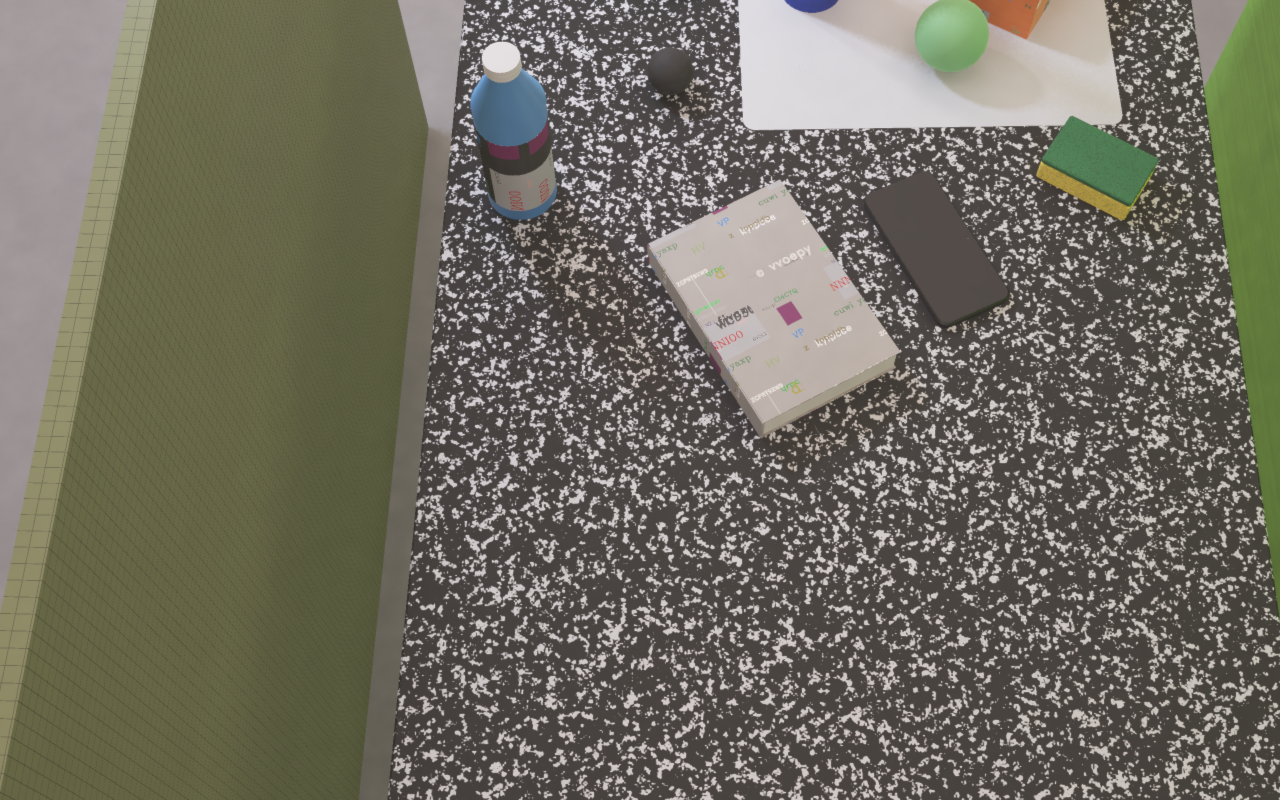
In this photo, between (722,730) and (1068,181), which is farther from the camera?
(1068,181)

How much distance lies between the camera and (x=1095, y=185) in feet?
4.55

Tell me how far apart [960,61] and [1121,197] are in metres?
0.19

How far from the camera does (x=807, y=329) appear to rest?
133.1 centimetres

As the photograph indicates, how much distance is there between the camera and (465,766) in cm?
121.4

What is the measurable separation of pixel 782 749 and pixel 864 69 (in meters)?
0.64

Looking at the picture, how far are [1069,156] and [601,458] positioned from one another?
1.618 ft

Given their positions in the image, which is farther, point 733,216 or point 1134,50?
point 1134,50

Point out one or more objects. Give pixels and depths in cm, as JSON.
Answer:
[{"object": "ball", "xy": [670, 71], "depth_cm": 143.5}, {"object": "sponge", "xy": [1097, 167], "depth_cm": 139.4}]

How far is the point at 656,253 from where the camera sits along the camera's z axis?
1.36m

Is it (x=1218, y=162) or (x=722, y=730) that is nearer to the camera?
(x=722, y=730)

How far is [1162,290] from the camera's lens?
1.38 meters

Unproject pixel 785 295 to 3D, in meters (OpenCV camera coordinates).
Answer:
(0.123, -0.088, 1.345)

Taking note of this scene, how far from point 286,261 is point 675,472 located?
0.41m

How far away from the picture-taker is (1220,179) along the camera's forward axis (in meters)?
1.98

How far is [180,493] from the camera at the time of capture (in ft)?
3.76

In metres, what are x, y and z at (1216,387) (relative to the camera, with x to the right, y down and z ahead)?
(0.484, -0.010, 1.335)

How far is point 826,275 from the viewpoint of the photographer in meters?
1.35
